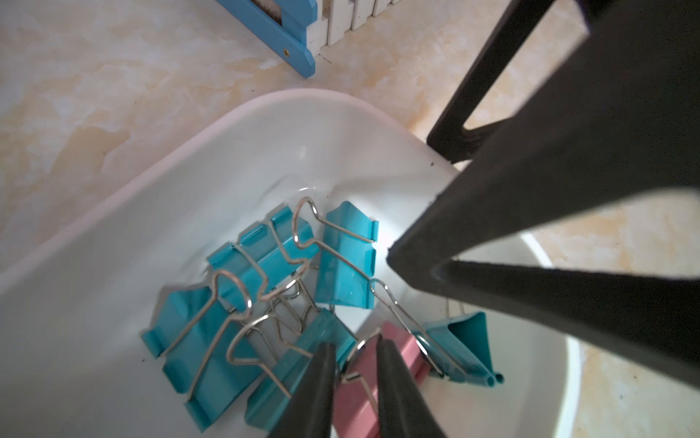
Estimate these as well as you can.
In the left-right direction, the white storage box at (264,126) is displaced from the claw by 4.1 cm left.
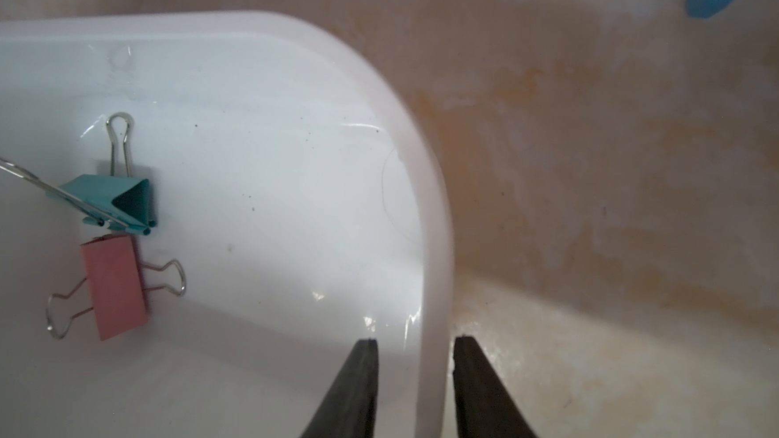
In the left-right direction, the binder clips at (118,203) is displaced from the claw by 15.9 cm left.
